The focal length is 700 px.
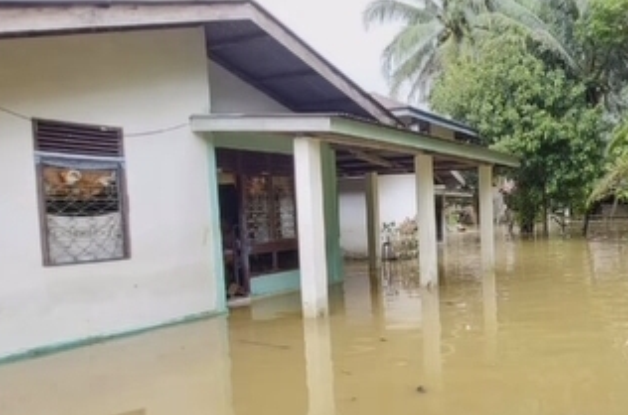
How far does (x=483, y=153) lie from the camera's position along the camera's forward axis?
12.6 meters

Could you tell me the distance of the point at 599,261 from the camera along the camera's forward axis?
14.2 m

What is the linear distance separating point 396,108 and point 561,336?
7421 millimetres

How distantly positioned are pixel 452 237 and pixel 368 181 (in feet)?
36.5

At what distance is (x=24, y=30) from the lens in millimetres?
6451

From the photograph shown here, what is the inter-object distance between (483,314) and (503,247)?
11984mm

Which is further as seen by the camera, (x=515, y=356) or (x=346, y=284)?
(x=346, y=284)

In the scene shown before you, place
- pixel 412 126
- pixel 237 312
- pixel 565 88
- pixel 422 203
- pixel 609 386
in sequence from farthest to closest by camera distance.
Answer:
1. pixel 565 88
2. pixel 412 126
3. pixel 422 203
4. pixel 237 312
5. pixel 609 386

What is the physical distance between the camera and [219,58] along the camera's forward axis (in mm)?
10332

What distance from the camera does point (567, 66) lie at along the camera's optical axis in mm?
20928

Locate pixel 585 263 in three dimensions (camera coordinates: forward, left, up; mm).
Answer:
(13943, -5613, -1142)

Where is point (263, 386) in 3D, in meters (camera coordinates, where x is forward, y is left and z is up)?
(5.59, 0.39, -1.42)

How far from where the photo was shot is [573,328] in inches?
281

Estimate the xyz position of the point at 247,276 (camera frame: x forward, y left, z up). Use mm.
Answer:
(10579, 958, -1040)

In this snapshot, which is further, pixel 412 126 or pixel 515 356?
pixel 412 126

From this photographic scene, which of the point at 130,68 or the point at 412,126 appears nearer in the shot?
the point at 130,68

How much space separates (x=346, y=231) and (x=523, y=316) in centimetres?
1023

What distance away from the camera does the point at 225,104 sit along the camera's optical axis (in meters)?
10.5

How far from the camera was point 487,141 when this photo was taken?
19.1m

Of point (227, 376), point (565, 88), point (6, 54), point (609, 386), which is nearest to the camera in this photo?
point (609, 386)

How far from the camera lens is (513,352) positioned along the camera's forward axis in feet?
20.2

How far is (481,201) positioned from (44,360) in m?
9.08

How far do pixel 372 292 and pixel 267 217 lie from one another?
80.5 inches
